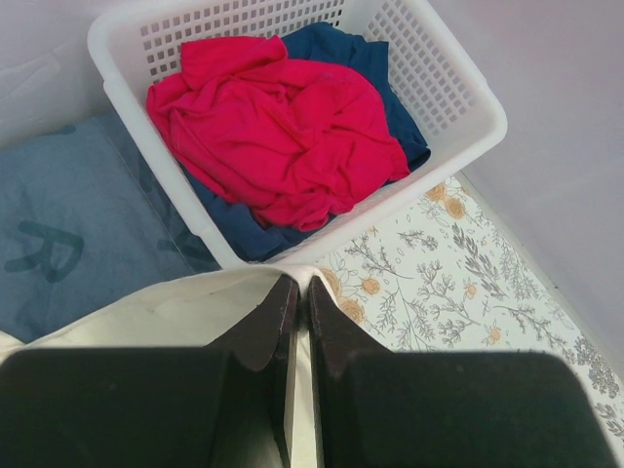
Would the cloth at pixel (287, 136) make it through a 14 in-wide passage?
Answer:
Yes.
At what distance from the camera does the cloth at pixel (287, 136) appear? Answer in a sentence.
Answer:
The image puts the cloth at pixel (287, 136) at a depth of 15.2 in.
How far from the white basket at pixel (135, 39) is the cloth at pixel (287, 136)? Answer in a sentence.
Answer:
The distance separating the cloth at pixel (287, 136) and the white basket at pixel (135, 39) is roughly 6.3 in.
